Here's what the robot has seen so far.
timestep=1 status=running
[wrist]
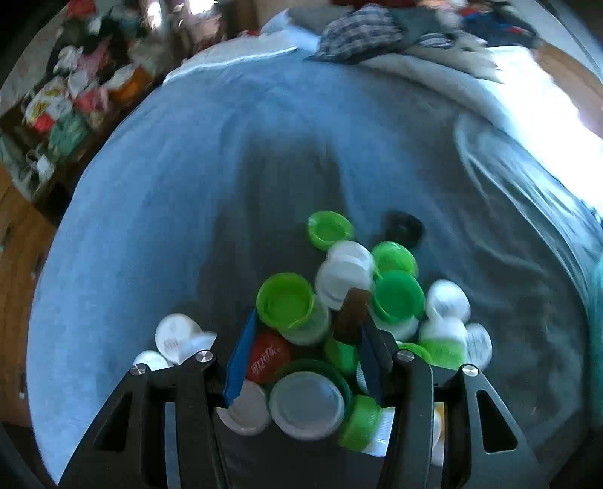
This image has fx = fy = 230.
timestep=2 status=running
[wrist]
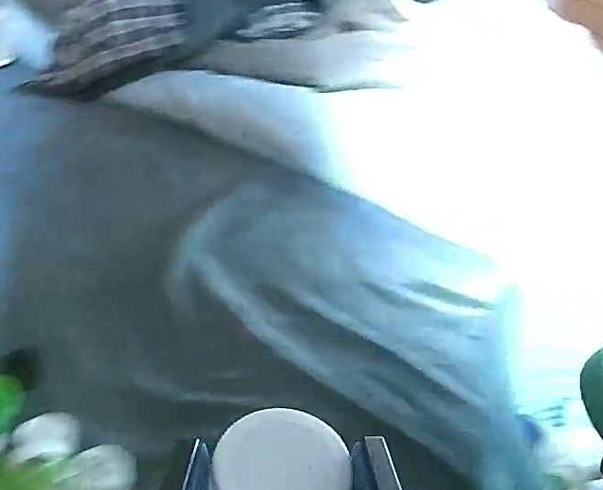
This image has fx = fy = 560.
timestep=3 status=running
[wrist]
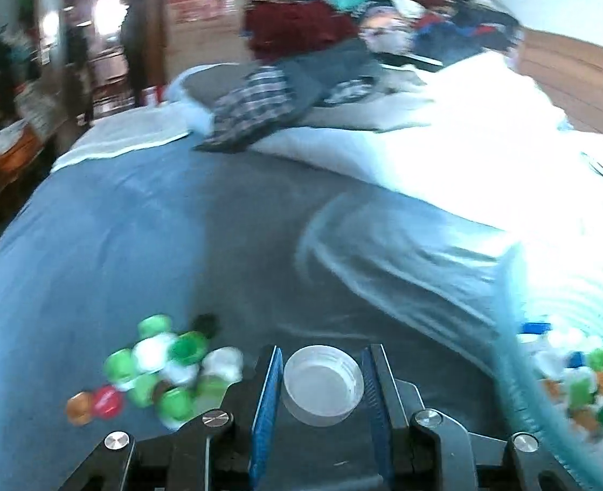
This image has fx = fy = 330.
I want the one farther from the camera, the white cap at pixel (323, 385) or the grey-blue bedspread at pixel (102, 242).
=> the grey-blue bedspread
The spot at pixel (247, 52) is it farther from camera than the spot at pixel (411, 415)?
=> yep
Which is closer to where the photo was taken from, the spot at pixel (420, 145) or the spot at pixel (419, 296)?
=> the spot at pixel (419, 296)
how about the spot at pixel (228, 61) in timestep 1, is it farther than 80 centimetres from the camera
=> nope
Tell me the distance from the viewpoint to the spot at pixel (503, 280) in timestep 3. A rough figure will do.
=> about 24 centimetres
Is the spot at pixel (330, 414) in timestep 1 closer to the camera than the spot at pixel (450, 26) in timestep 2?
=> yep
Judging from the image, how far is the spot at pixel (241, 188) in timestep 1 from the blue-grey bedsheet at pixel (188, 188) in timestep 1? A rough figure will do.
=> about 6 centimetres
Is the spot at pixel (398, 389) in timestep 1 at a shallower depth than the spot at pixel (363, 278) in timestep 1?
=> yep
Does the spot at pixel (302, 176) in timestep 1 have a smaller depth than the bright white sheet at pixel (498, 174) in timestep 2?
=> yep
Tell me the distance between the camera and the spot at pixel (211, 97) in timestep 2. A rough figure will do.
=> about 72 centimetres
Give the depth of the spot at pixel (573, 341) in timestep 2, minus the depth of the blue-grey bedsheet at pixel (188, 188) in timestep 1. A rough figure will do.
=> 23 centimetres
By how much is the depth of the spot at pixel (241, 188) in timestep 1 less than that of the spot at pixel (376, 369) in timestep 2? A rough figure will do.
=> 22 centimetres
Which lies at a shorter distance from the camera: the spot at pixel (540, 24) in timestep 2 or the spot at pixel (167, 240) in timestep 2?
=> the spot at pixel (167, 240) in timestep 2
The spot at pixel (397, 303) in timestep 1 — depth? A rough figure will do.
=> about 12 centimetres
